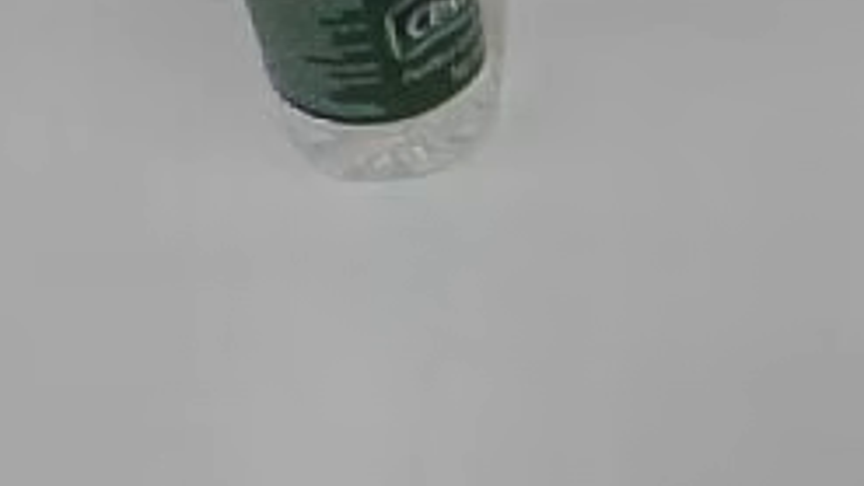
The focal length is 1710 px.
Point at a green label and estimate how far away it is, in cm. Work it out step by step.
Pixel: (365, 40)
Edges: (260, 44), (477, 1)
Size in pixels = √((477 − 260)² + (44 − 1)²) = 221 px
True size ≈ 5.4 cm
Depth = focal length × true size / size in pixels = 1710 × 5.4 / 221 = 41.8 cm
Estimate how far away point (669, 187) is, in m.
0.453
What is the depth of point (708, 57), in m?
0.479
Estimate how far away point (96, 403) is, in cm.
42.8
